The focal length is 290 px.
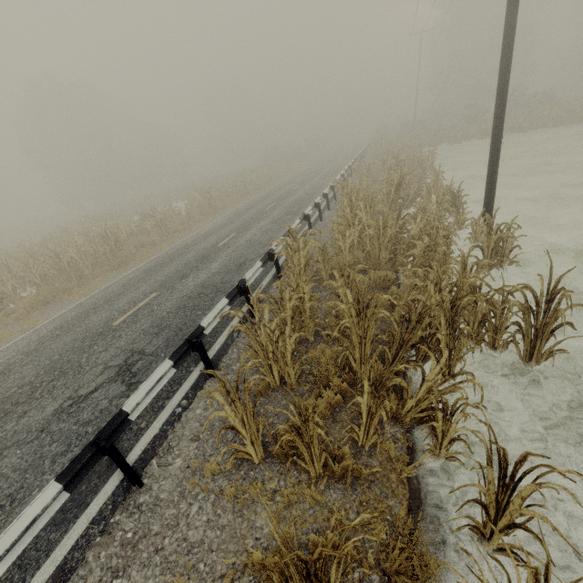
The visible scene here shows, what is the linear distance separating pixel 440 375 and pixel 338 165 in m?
31.0

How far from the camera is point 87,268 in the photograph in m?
14.2

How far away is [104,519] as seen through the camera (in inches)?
142

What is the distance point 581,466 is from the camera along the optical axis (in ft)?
11.7

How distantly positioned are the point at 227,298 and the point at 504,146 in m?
29.7

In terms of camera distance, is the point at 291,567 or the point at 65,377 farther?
the point at 65,377

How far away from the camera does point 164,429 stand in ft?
15.2

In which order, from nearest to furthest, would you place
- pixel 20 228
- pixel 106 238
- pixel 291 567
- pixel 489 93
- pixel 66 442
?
pixel 291 567 → pixel 66 442 → pixel 106 238 → pixel 489 93 → pixel 20 228

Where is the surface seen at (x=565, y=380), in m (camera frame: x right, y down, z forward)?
(4.34, 1.41, 4.62)

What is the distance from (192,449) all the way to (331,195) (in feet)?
54.0

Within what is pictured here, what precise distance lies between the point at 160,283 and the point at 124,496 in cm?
733

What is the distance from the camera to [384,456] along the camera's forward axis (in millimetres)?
3715

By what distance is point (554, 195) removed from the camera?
1249cm

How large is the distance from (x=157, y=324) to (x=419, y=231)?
7.53m

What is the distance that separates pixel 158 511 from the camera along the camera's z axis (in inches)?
143

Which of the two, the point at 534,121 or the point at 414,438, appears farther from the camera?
the point at 534,121

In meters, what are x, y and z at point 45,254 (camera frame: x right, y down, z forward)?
(-14.90, -2.23, 17.62)

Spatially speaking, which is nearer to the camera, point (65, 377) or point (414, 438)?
point (414, 438)

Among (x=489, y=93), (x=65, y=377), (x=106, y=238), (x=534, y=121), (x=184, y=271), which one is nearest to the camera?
(x=65, y=377)

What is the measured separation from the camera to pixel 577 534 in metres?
3.05
